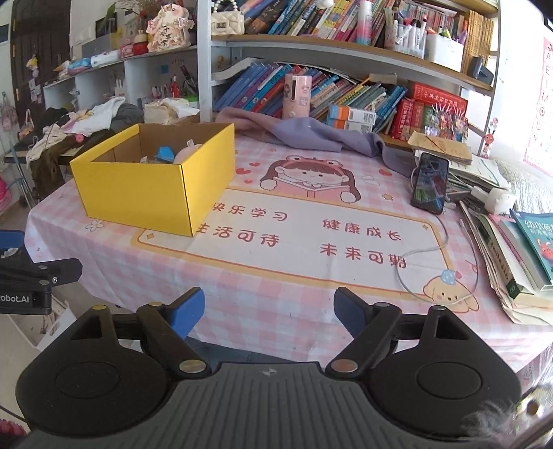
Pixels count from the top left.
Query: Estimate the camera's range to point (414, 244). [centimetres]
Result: 39.0 centimetres
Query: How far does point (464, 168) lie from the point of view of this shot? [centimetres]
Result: 48.6 centimetres
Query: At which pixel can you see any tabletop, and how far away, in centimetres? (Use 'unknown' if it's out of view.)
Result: (277, 283), 32.0 centimetres
